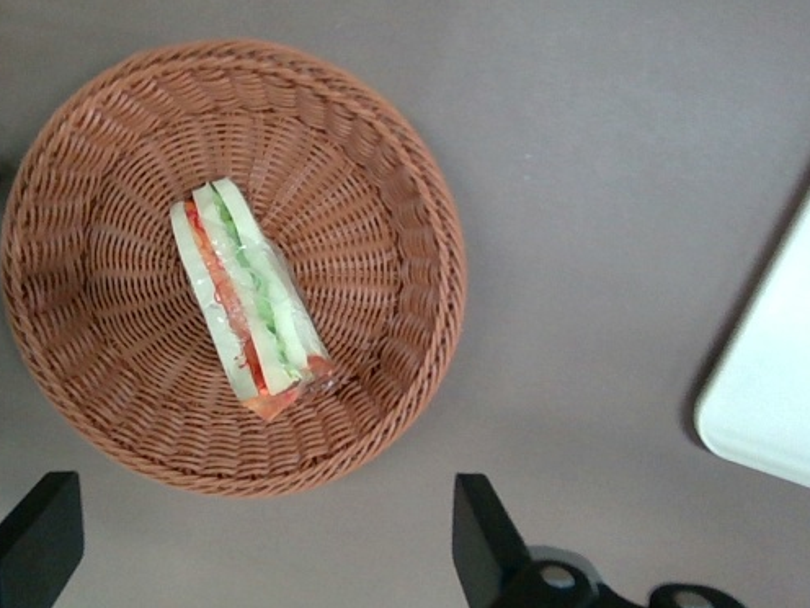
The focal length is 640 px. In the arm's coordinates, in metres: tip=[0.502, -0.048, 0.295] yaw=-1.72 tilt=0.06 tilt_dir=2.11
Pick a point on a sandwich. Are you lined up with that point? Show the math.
Sandwich: pixel (270, 345)
Going straight down, the gripper lands at: (318, 275)
Error right in the picture ≈ -0.022 m
Error up in the picture ≈ -0.018 m
Picture right, in the arm's axes = (cos(yaw), sin(yaw)) = (cos(-1.72), sin(-1.72)) = (-0.149, -0.989)
Picture up, in the arm's axes = (-sin(yaw), cos(yaw)) = (0.989, -0.149)
Move = error right · picture right + error up · picture up = -0.022 · (-0.149, -0.989) + (-0.018) · (0.989, -0.149) = (-0.015, 0.024) m
New position = tip + move = (0.502, -0.048) + (-0.015, 0.024) = (0.487, -0.024) m
Length of the move = √((-0.015)² + 0.024²) = 0.028 m
Lined up (within 0.02 m)? 0.028 ≥ 0.02, so no
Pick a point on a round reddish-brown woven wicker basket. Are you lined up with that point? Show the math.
Round reddish-brown woven wicker basket: pixel (342, 185)
Going straight down, the gripper lands at: (318, 275)
Error right in the picture ≈ 0.016 m
Error up in the picture ≈ 0.061 m
Picture right, in the arm's axes = (cos(yaw), sin(yaw)) = (cos(-1.72), sin(-1.72)) = (-0.149, -0.989)
Picture up, in the arm's axes = (-sin(yaw), cos(yaw)) = (0.989, -0.149)
Move = error right · picture right + error up · picture up = 0.016 · (-0.149, -0.989) + 0.061 · (0.989, -0.149) = (0.058, -0.025) m
New position = tip + move = (0.502, -0.048) + (0.058, -0.025) = (0.560, -0.073) m
Length of the move = √(0.058² + (-0.025)²) = 0.063 m
Lined up (within 0.02 m)? 0.063 ≥ 0.02, so no
